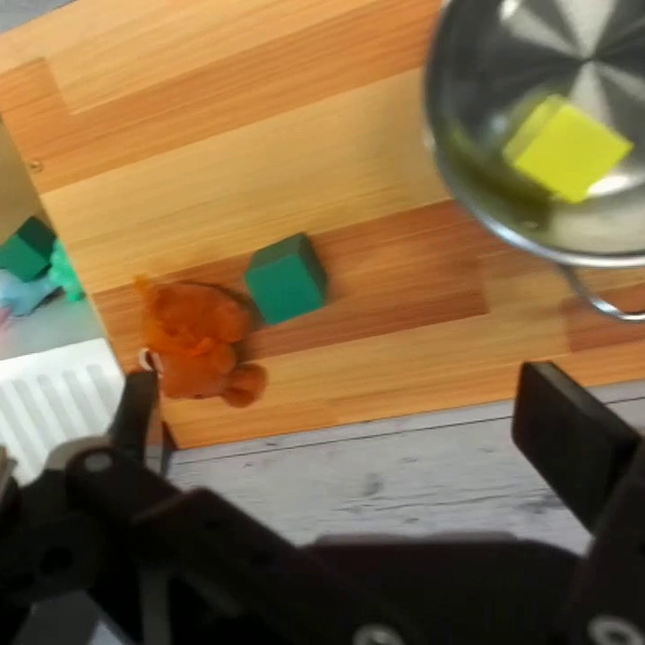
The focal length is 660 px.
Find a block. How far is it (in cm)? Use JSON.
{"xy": [567, 149], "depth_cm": 24.2}
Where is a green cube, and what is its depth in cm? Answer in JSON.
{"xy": [287, 277], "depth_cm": 29.6}
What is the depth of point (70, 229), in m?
0.345
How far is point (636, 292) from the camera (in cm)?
28.9
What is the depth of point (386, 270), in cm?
31.3
